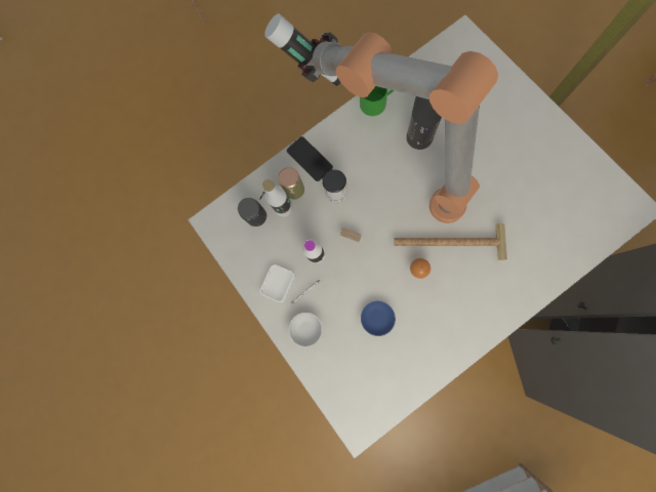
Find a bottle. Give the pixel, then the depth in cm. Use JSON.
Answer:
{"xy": [313, 250], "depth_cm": 114.1}

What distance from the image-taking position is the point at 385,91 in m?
1.306

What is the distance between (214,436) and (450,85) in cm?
195.3

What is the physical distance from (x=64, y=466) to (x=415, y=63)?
2.462m

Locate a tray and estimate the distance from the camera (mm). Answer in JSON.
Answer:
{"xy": [277, 283], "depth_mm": 1268}

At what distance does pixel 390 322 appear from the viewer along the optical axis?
1212 millimetres

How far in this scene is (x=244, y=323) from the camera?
2.091 m

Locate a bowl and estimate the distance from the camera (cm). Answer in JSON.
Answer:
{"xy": [377, 318], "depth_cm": 122.1}

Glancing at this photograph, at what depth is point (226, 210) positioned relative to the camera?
1.332 meters

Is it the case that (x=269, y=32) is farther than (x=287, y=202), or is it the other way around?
(x=287, y=202)

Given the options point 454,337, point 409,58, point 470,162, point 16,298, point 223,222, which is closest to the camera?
point 409,58

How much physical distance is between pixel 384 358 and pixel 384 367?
0.027 meters

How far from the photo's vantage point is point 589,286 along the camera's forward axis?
5.168 ft

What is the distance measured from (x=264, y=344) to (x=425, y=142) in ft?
4.322

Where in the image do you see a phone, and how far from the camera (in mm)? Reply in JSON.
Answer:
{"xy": [310, 158], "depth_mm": 1333}

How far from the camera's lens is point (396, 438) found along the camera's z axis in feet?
6.318

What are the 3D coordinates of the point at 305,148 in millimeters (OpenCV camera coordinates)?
(-74, -329, 1342)

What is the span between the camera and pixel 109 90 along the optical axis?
242.5cm

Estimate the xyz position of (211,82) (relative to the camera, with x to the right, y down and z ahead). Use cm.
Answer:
(-69.3, -97.4, 237.7)

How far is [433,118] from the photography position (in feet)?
3.657
